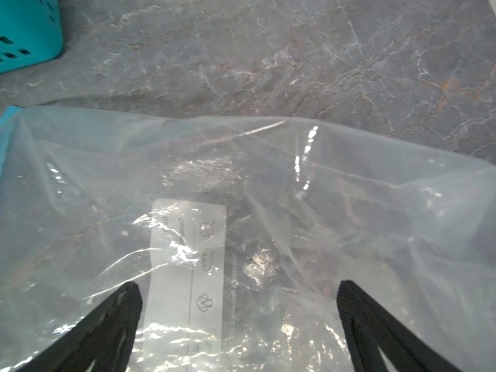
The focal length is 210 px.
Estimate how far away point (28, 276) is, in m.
0.150
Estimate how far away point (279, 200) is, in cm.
15.9
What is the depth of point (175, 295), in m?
0.148
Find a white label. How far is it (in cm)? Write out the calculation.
Position in the image: (188, 257)
Opposite edges: (149, 285), (224, 287)
Size in pixels = sqrt((224 - 149)**2 + (287 - 285)**2) = 75 px
Actual size ~ 5.3 cm
Depth = focal length * actual size / size in pixels = 210 * 5.3 / 75 = 14.8 cm
